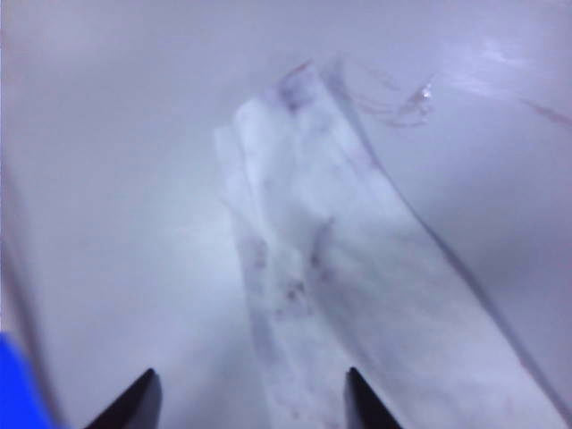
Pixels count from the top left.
The wipes at pixel (332, 269) — depth? I need it in inches.
=> About 6.0 in from the camera.
If I'm looking through this camera, how far away is pixel (221, 121)? I need it in inches.
=> 6.6 in from the camera.
How far from the camera would you say pixel (153, 120) is? I need it in inches.
=> Pixel (153, 120) sits about 7.2 in away.
Estimate the distance from the camera to pixel (152, 165). I need it in inches.
=> 7.3 in from the camera.
